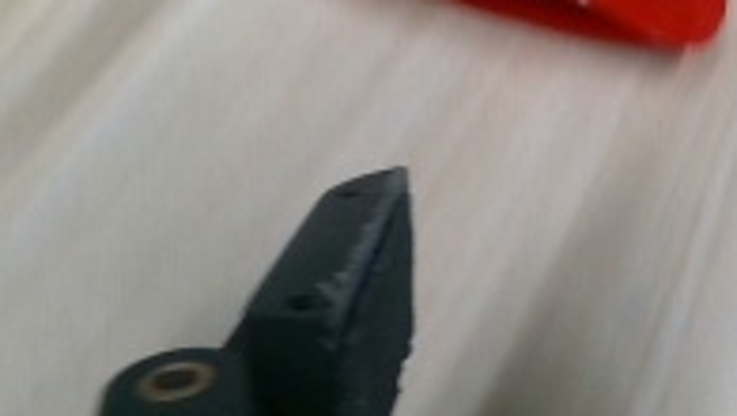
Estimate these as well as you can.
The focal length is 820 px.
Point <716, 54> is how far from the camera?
The depth is 15.7 centimetres.
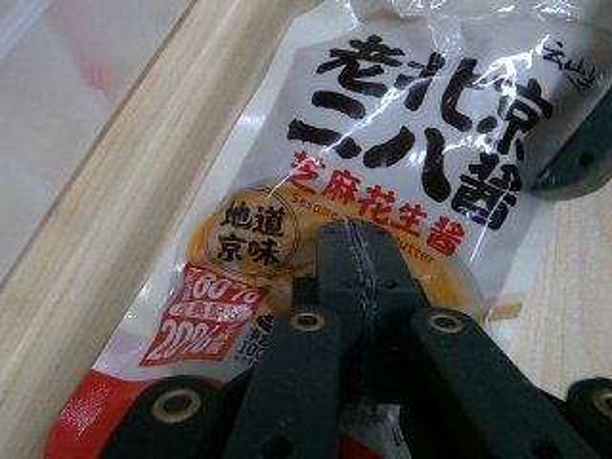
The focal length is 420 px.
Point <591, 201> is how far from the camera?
The depth is 13.2 centimetres.
